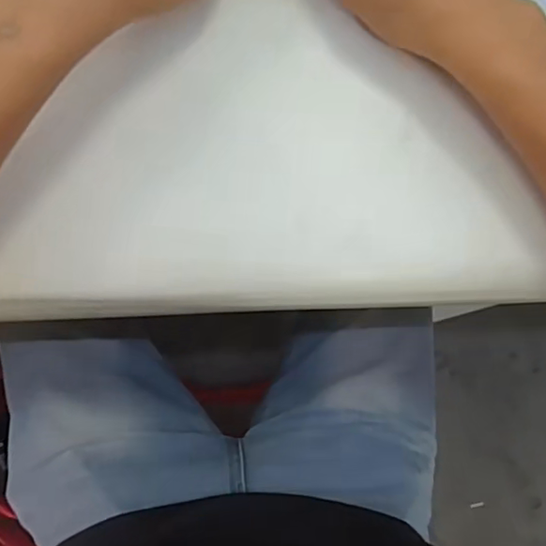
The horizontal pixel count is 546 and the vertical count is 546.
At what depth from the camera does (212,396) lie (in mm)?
865

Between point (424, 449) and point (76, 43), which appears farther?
point (424, 449)

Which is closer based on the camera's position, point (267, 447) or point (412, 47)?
point (412, 47)

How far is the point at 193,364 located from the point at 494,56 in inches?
31.28

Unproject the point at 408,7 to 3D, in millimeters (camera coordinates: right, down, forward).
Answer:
(70, -137, 290)

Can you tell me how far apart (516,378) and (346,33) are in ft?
3.069

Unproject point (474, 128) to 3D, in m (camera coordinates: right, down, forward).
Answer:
(0.112, -0.079, 0.305)

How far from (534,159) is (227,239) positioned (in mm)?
177

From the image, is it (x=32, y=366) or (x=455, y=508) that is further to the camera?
(x=455, y=508)

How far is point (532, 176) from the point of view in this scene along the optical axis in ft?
0.989

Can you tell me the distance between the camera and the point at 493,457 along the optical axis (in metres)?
1.046

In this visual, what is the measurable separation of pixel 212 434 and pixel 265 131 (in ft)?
1.001

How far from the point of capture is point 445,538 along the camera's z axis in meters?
1.032

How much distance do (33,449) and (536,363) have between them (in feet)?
3.337

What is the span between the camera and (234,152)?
326 mm

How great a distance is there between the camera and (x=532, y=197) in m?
0.304

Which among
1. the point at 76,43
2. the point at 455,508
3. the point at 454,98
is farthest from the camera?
the point at 455,508

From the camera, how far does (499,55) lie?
286mm

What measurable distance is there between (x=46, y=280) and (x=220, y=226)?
10.2cm

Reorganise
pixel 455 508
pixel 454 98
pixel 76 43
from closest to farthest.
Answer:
pixel 76 43
pixel 454 98
pixel 455 508

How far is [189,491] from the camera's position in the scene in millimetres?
460

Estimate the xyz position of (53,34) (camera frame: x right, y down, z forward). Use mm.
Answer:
(-95, -103, 249)

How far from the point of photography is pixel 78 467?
1.496 ft
